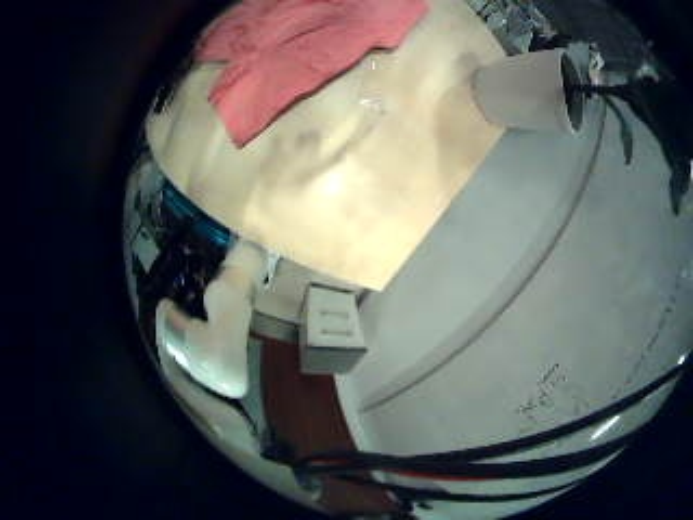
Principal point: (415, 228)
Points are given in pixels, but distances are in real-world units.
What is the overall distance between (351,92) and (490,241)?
77.6 cm

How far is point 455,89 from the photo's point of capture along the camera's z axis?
28.0 centimetres

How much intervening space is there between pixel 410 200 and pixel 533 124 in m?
0.316

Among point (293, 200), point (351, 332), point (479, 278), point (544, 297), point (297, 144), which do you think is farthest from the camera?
point (351, 332)

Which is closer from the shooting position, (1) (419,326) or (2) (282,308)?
(1) (419,326)

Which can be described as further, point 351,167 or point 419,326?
point 419,326

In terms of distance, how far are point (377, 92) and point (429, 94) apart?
10.6cm

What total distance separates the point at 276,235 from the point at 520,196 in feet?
3.087

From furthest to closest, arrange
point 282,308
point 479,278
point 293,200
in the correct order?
point 282,308 → point 479,278 → point 293,200

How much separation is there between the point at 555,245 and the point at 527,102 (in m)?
0.569

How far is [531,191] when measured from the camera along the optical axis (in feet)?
2.241

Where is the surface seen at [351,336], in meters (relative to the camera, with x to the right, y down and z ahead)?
(-0.427, 0.718, 0.912)

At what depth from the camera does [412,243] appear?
1.370ft

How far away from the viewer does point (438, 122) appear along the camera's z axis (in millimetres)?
303

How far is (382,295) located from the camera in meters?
1.146

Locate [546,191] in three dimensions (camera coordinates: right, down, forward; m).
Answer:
(0.621, -0.177, 0.629)

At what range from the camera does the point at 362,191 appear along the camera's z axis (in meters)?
0.306

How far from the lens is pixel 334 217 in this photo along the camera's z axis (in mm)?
303

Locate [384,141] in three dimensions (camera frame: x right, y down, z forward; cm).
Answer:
(-6.0, -16.4, 28.1)

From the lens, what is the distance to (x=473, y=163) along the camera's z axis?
1.273ft

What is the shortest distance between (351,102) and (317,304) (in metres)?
1.215

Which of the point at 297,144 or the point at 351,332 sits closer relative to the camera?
the point at 297,144

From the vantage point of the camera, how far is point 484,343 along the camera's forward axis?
564mm
